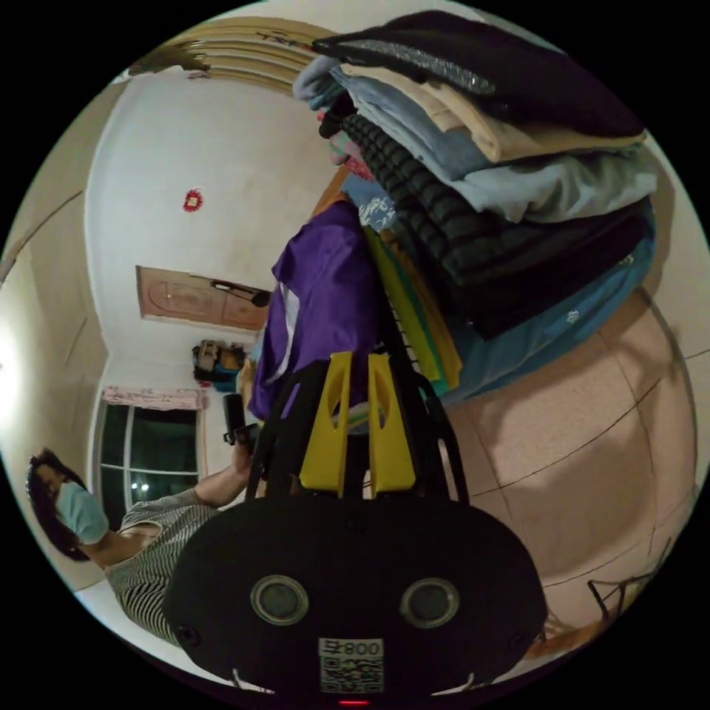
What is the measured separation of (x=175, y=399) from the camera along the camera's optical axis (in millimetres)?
2925

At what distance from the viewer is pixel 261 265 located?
8.553 ft

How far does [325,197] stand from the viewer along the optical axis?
2.087 m

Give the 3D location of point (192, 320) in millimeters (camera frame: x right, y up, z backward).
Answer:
(-2817, 718, -2931)

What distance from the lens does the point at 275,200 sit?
6.314 ft

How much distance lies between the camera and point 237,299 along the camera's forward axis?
9.713 ft

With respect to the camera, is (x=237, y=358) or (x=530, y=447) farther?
(x=237, y=358)

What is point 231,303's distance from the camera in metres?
2.974

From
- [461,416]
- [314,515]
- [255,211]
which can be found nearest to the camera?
[314,515]

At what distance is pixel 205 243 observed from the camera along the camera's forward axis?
2.002 metres

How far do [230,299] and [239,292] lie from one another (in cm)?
23.5

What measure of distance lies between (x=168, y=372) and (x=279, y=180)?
387.5cm

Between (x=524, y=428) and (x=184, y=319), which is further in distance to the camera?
(x=184, y=319)

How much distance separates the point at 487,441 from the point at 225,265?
331.6 cm

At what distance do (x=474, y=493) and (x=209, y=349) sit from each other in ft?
13.208

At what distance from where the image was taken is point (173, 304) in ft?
8.240

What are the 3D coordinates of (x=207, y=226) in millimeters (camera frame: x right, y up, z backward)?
(-1796, 1647, -1835)

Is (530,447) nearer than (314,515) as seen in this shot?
No

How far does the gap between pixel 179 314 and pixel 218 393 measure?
1.681 metres

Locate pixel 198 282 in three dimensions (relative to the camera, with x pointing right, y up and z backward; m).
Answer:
(-2.309, 1.168, -2.436)

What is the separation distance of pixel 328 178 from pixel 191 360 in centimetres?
395.6

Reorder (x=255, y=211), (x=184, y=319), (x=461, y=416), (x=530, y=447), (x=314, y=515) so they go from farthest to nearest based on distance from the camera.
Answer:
(x=184, y=319), (x=255, y=211), (x=461, y=416), (x=530, y=447), (x=314, y=515)

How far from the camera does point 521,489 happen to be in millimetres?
547
